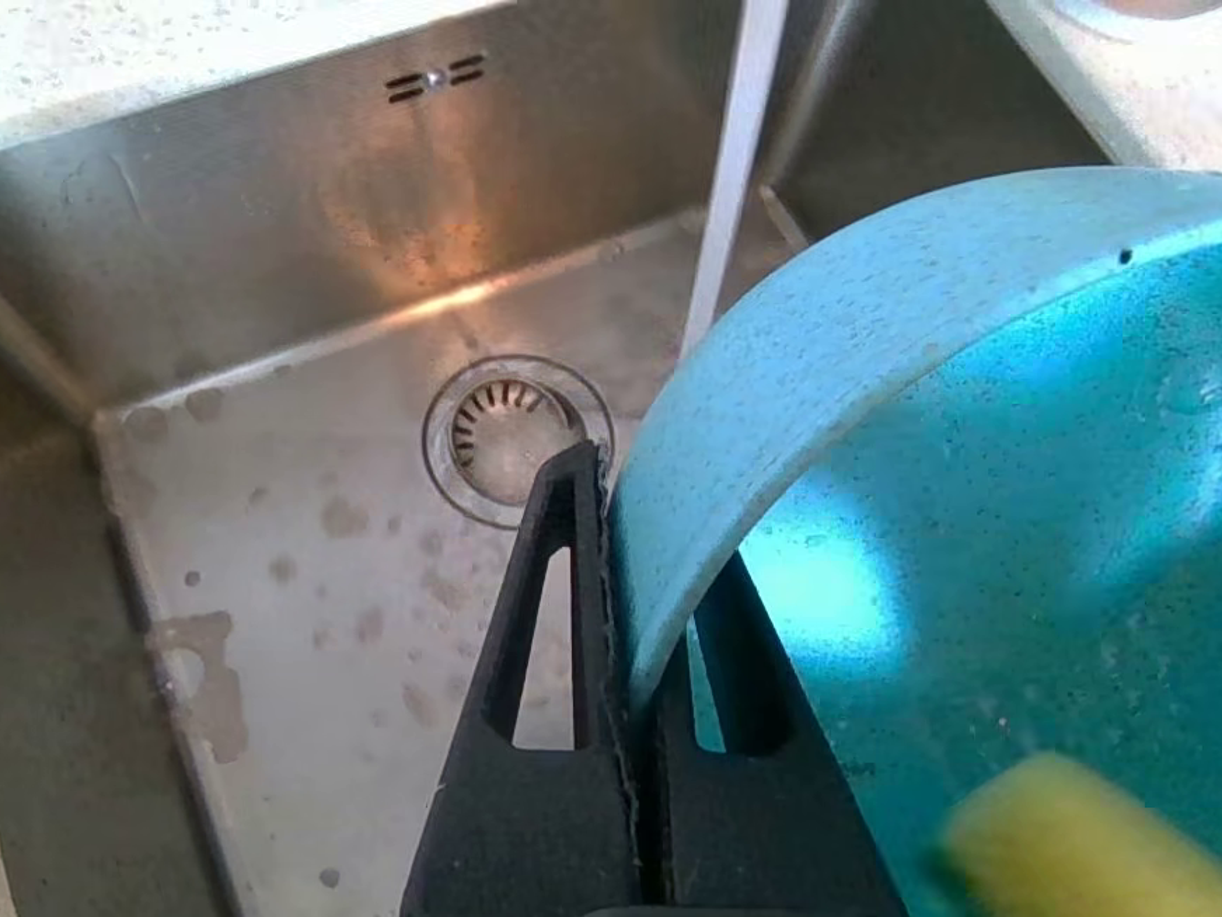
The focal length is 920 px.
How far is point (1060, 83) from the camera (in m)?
0.40
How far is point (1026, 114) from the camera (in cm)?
41.5
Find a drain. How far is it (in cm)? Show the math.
Pixel: (520, 408)
Edges: (437, 487), (582, 377)
Apparent size = √((582 − 437)² + (487 − 377)²) = 182 px
True size ≈ 11.6 cm
Depth = focal length × true size ÷ apparent size = 920 × 11.6 ÷ 182 = 58.6 cm
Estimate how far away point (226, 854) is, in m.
0.46
